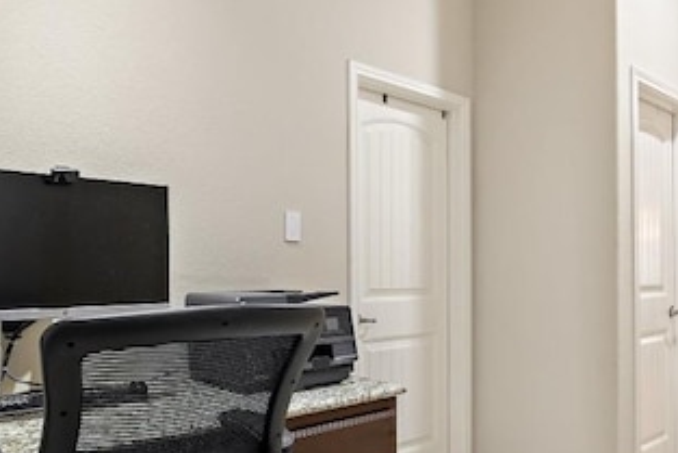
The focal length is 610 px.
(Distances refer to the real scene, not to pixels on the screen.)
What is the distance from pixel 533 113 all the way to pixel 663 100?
0.76 meters

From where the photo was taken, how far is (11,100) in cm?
185

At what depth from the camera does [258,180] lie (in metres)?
2.50

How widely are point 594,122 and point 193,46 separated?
1923mm

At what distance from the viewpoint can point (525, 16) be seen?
11.3 ft

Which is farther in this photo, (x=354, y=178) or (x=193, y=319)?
(x=354, y=178)

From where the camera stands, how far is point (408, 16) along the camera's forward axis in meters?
3.25

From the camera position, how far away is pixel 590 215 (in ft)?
10.2

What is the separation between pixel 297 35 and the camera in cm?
271

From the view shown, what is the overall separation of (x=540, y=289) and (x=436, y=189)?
0.75m

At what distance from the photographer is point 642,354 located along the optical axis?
3.36 m

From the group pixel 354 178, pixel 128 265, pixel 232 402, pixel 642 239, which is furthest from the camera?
pixel 642 239

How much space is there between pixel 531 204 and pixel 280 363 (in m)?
2.44

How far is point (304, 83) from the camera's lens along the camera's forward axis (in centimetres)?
272

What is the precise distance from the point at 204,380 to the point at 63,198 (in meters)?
0.89

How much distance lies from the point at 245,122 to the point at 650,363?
2543mm

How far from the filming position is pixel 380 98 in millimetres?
3194

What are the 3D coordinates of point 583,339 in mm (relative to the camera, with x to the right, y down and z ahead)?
(1159, 556, 3075)

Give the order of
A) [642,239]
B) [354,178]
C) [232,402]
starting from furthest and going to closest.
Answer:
[642,239], [354,178], [232,402]

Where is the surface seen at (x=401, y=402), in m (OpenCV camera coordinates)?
(0.31, 0.92, 3.18)

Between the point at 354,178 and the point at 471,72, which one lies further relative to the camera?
the point at 471,72

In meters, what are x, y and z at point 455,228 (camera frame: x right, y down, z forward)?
(0.62, 0.03, 3.48)

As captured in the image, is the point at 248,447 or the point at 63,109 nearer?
the point at 248,447
